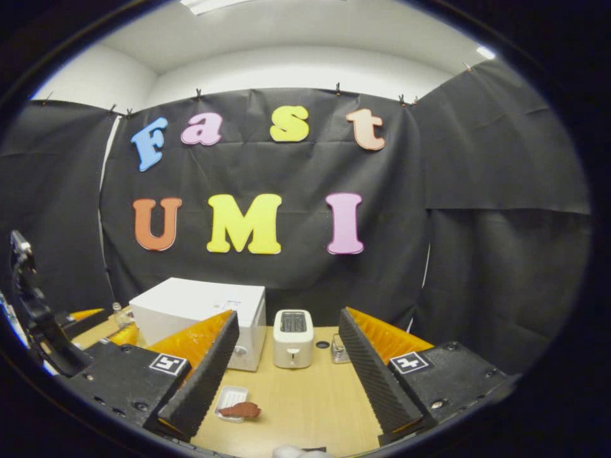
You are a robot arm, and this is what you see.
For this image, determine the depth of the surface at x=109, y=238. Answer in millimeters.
I'd say 776 mm.

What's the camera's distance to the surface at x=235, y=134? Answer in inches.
About 35.1 in from the camera.

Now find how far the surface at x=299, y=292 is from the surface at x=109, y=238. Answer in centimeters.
Somewhere around 115.4 cm.

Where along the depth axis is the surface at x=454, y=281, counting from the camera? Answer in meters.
The surface at x=454, y=281 sits about 0.706 m away.

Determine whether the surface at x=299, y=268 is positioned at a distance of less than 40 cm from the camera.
No.

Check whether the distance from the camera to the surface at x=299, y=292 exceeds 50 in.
No.

